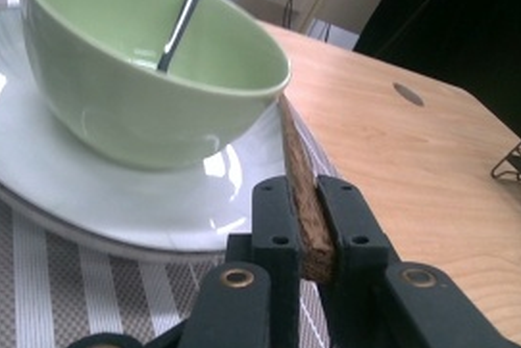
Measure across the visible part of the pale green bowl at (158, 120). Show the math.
True span ~ 9.5 cm
Opposite edges: (22, 2), (251, 122)
Span in pixels = sqrt((251 - 22)**2 + (122 - 2)**2) = 259 px
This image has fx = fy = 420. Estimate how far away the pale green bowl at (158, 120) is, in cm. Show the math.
Distance = focal length * true span / span in pixels = 420 * 9.5 / 259 = 15.4 cm
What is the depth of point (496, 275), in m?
0.309
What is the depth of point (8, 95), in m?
0.194
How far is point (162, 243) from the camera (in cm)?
17.3
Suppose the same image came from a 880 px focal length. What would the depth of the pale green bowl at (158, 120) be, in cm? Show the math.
Distance = focal length * true span / span in pixels = 880 * 9.5 / 259 = 32.3 cm
